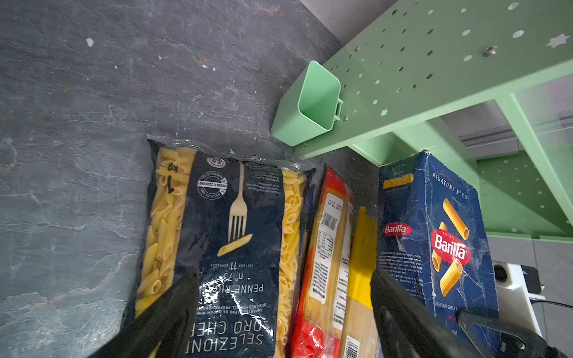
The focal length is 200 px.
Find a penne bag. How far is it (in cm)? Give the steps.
Location: (227, 225)
Edges: (145, 241), (299, 266)
Apparent size = √((299 - 145)² + (266 - 241)²) = 156 px
True size ≈ 17.3 cm
Depth = focal length × true size / apparent size = 200 × 17.3 / 156 = 22.2 cm
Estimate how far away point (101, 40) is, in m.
0.246
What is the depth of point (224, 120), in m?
0.315
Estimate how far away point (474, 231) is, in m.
0.270
